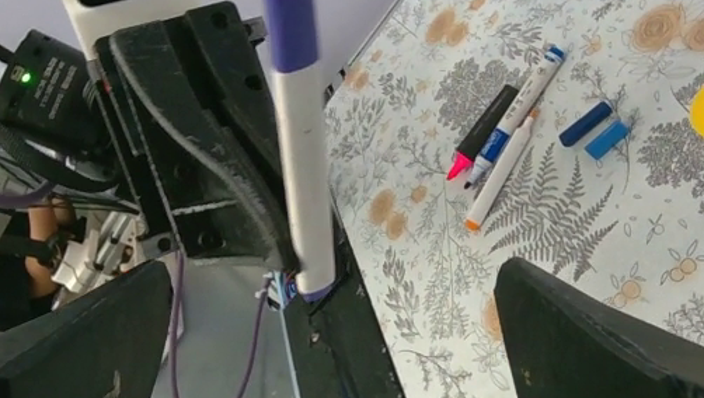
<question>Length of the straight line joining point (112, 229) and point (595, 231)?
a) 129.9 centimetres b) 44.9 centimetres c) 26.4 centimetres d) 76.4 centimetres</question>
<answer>a) 129.9 centimetres</answer>
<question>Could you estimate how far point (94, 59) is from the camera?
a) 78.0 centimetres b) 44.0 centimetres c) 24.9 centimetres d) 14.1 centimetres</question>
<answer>c) 24.9 centimetres</answer>
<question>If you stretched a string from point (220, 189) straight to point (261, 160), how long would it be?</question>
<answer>2.6 centimetres</answer>
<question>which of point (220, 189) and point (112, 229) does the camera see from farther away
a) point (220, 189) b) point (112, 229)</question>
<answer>b) point (112, 229)</answer>
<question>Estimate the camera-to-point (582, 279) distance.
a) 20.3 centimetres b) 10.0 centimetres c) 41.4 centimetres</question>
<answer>c) 41.4 centimetres</answer>
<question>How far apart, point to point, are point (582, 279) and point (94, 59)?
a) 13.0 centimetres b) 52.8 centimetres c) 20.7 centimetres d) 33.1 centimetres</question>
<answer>d) 33.1 centimetres</answer>
